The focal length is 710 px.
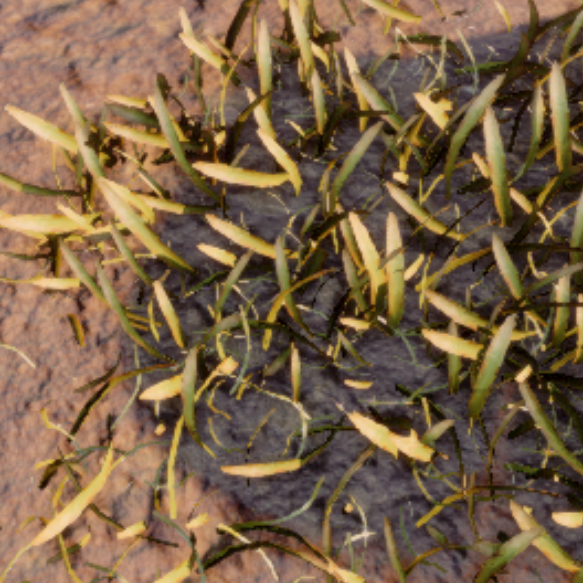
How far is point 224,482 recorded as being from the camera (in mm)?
3434

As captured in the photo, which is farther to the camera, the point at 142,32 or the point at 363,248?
the point at 142,32

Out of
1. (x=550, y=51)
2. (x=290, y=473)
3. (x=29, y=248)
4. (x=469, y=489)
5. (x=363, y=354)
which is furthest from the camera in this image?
(x=550, y=51)

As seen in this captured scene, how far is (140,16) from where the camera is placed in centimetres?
538

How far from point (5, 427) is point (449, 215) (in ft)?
9.28

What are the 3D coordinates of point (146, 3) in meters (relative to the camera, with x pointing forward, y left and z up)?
(5.48, 1.17, 2.28)

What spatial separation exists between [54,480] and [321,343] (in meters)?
1.56

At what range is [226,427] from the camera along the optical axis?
3.59m

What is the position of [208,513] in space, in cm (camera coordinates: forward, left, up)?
(335, 41, -106)

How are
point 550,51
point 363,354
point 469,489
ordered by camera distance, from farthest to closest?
point 550,51, point 363,354, point 469,489

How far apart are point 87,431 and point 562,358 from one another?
246cm

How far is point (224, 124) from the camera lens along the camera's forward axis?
183 inches

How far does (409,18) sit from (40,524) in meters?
4.21

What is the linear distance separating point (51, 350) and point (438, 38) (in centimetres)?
331

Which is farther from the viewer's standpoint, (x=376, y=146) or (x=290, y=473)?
(x=376, y=146)

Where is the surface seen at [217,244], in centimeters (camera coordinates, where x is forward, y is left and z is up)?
(421, 47, 29)

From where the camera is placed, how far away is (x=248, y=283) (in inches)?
160

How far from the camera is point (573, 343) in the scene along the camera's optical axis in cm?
396

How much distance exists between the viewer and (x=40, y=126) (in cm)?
387

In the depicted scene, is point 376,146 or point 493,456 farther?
point 376,146

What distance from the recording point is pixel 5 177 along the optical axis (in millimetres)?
4022

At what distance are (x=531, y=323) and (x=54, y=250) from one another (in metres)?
2.63

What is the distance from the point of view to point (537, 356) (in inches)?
154
